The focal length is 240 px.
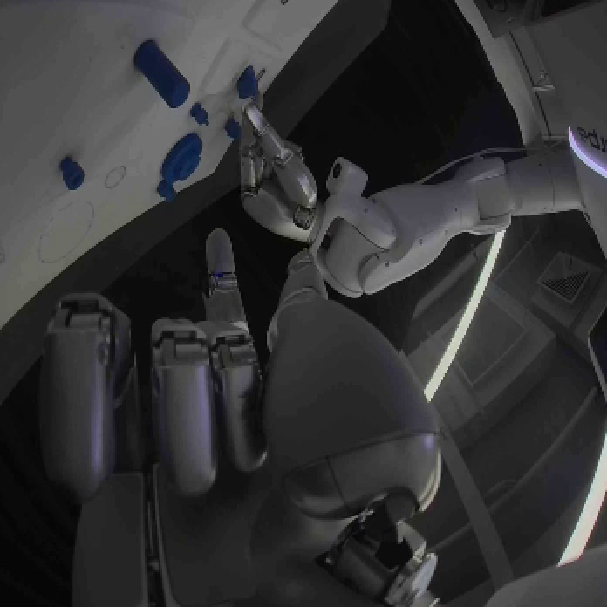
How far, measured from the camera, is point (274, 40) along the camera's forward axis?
19.6 centimetres

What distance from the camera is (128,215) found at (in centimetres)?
22.6

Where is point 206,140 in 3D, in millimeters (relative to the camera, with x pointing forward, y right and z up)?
(277, -131, 184)

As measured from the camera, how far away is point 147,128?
0.467 ft

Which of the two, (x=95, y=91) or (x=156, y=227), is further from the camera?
(x=156, y=227)

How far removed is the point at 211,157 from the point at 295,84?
21.5 cm

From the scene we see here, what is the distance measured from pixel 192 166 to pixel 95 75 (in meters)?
0.19

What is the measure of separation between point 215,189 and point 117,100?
1.436 ft

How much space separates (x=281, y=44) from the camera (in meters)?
0.21

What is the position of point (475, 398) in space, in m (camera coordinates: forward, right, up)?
(2.077, 1.843, -0.799)

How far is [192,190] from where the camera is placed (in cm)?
38.1

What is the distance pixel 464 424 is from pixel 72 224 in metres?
2.93

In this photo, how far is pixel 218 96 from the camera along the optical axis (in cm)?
21.5

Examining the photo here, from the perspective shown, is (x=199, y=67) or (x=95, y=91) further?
(x=199, y=67)

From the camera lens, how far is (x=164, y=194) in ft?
0.83

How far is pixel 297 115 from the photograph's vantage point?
0.61 metres

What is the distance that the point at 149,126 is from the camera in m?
0.14

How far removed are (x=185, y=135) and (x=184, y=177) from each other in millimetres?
46

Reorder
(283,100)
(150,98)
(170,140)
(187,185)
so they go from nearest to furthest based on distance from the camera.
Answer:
(150,98)
(170,140)
(187,185)
(283,100)

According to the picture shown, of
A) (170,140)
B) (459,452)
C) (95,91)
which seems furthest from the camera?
(459,452)

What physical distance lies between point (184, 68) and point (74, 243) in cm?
16.9

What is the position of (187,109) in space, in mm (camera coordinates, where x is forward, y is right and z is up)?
(185, -112, 158)

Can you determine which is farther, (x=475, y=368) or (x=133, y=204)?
(x=475, y=368)
